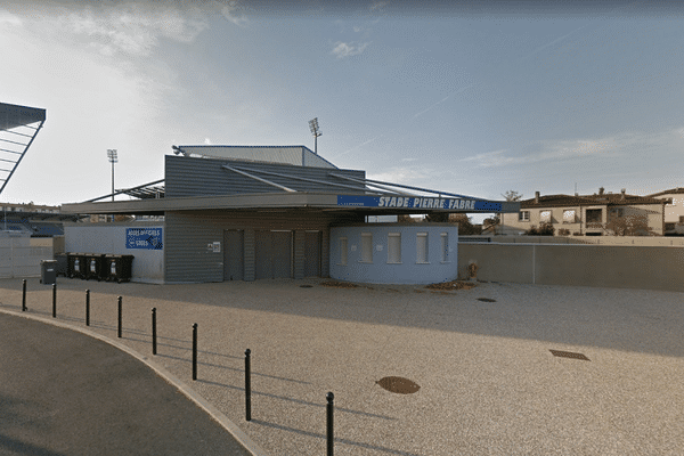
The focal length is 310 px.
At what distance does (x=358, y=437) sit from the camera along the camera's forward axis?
394 centimetres

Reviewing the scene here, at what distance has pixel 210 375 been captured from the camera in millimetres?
5547

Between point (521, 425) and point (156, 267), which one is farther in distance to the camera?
point (156, 267)

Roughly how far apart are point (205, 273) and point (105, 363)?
9.65 metres

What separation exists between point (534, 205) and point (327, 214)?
150 feet

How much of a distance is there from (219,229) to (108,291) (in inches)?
204

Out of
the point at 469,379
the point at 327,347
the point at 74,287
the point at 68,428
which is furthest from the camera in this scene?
the point at 74,287

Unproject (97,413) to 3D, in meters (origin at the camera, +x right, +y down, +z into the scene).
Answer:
(-3.51, 2.66, 4.42)

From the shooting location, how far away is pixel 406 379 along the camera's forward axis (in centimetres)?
552

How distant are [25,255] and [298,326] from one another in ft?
57.6

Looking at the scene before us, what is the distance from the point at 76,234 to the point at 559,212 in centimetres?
5759

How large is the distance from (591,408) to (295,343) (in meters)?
5.46

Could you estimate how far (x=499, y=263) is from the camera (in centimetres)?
1683

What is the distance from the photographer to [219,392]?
497cm

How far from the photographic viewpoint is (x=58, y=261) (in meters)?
16.7

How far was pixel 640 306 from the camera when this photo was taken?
11383mm

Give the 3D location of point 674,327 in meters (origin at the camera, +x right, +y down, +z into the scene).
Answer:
(9.43, 2.83, 8.75)

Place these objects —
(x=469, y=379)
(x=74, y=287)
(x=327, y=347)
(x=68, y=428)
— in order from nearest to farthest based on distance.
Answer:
(x=68, y=428), (x=469, y=379), (x=327, y=347), (x=74, y=287)

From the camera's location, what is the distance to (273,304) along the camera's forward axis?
11.0 metres

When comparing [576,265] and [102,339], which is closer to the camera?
[102,339]

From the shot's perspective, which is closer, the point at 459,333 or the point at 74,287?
the point at 459,333

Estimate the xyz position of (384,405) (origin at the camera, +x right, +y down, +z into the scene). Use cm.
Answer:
(65, 268, 466)

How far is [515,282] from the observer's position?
16.5m
